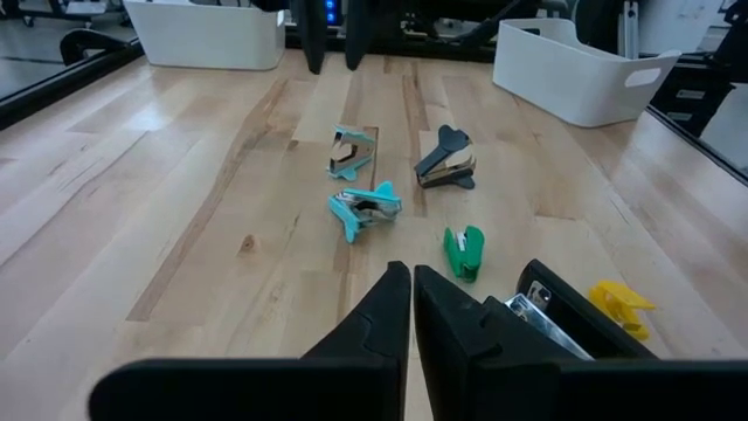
**Question:** does the gripper need to shift right to line up with the stapler at pixel column 445, row 167
A. Yes B. No
**Answer:** A

**Question:** Still short of the stapler at pixel column 445, row 167 after the jaws advance 30 centimetres straight ahead?
A. Yes B. No
**Answer:** B

